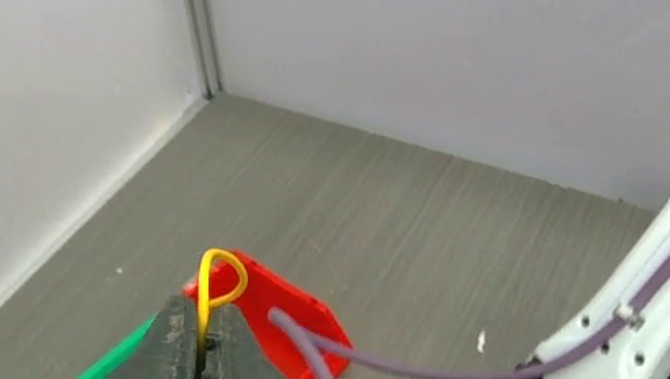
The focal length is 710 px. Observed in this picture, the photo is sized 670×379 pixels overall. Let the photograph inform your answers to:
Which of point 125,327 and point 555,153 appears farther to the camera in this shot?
point 555,153

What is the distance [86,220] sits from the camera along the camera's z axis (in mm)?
981

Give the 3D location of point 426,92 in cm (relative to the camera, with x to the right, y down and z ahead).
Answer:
(12.1, -13.3, 103.5)

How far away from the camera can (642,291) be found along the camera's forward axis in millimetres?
427

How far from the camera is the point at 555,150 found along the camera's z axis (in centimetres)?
100.1

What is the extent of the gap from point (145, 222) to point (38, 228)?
148 mm

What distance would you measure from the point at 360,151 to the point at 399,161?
0.197ft

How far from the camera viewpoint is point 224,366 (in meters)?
0.10

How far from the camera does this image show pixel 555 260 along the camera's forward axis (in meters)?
0.90

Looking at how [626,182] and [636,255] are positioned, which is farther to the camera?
[626,182]

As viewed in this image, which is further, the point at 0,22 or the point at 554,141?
the point at 554,141

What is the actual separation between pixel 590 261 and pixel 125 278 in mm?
570

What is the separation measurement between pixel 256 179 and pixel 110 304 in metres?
0.28

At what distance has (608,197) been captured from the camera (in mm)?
1010

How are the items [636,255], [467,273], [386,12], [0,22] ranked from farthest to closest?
[386,12], [467,273], [0,22], [636,255]

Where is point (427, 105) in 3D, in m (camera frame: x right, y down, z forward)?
(0.125, -0.117, 1.049)

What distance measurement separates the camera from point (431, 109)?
1.05 m

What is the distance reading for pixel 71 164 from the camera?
95.6 centimetres

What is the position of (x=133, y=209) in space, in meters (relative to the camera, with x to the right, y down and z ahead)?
(-0.290, 0.028, 0.993)

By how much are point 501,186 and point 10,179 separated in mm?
647

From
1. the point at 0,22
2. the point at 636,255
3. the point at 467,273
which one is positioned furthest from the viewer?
the point at 467,273

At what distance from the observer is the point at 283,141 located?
3.578 ft

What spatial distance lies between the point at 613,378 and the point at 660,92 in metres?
0.56
